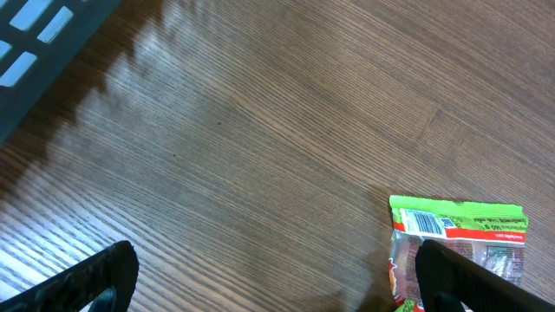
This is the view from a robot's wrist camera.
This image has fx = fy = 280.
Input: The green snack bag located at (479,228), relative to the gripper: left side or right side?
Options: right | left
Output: right
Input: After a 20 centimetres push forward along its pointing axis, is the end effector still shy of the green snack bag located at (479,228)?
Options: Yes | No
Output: No
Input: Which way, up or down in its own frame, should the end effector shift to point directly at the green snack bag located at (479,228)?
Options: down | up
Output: down
